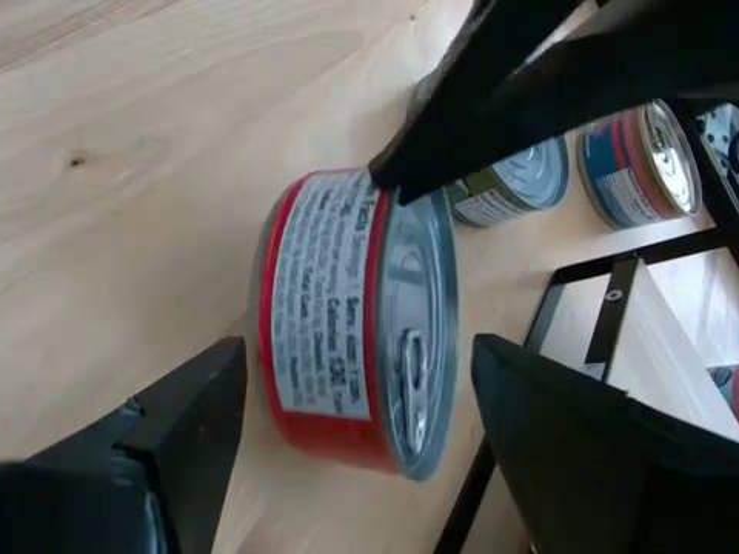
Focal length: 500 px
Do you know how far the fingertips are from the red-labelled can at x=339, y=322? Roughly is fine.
0.01 meters
